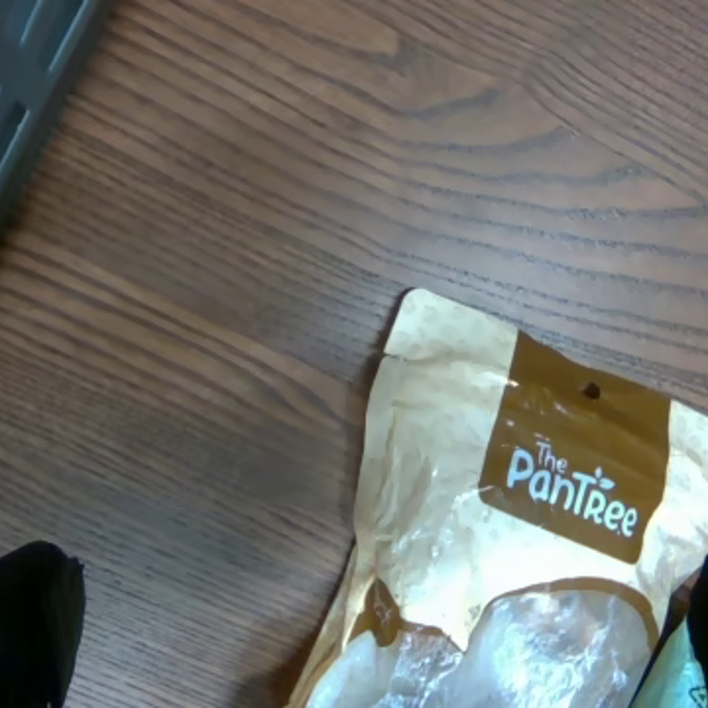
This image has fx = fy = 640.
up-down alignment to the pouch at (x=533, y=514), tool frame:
down: 7 cm
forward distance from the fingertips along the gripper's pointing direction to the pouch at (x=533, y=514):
10 cm
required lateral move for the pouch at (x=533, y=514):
right
